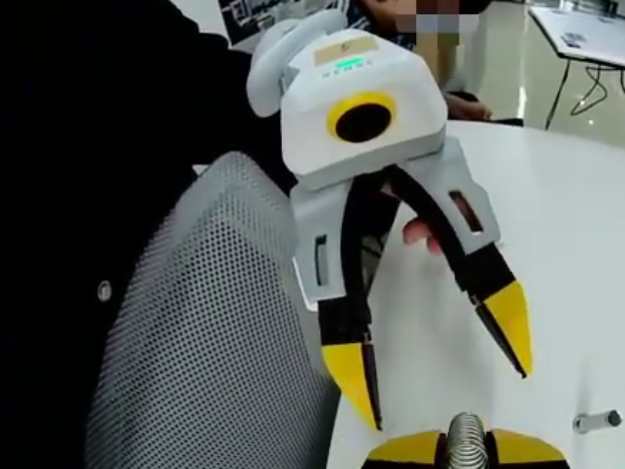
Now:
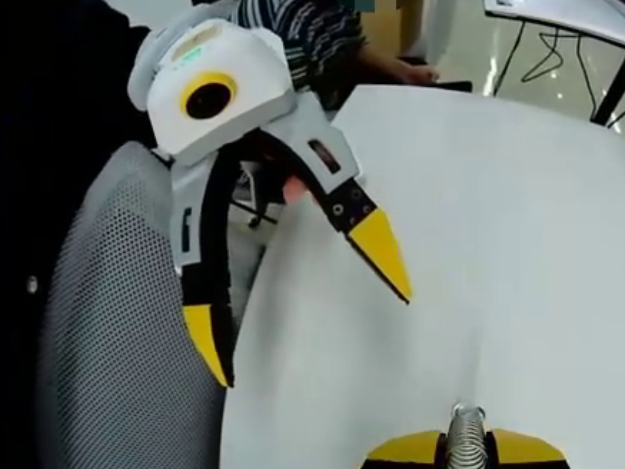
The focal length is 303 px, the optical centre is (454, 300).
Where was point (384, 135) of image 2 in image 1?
[476, 170]
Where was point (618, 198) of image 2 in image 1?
out of view
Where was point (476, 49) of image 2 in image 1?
[506, 80]
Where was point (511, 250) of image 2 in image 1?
[607, 277]
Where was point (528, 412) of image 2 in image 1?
out of view
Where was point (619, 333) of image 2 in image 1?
out of view
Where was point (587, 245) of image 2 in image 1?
out of view
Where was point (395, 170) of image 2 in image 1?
[496, 204]
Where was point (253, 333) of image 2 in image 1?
hidden
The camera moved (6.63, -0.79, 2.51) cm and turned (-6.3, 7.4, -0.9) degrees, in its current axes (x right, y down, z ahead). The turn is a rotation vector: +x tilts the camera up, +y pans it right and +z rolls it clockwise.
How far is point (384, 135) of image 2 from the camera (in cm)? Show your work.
In image 1: (476, 170)
Lens distortion: too large to triangulate
Estimated depth ≈ 30.0 cm
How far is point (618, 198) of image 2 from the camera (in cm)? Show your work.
In image 1: out of view, so can't triangulate
Estimated depth ≈ 30.1 cm
